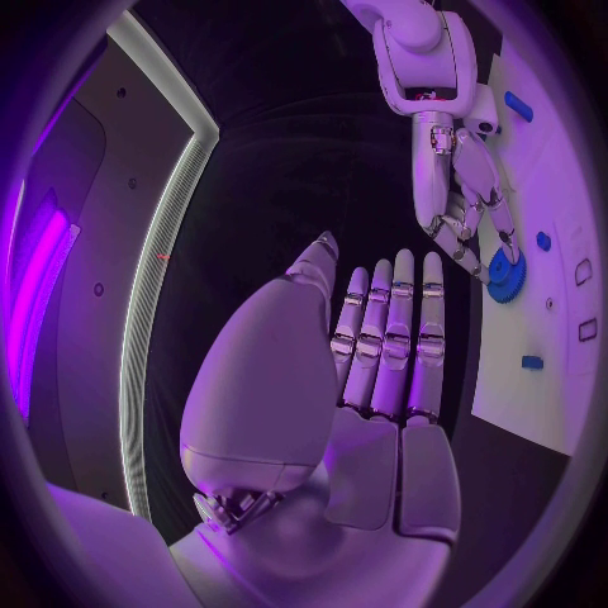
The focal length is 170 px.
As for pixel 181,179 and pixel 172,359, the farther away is pixel 181,179.
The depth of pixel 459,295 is 455 millimetres.
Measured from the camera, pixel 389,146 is 684 millimetres away.
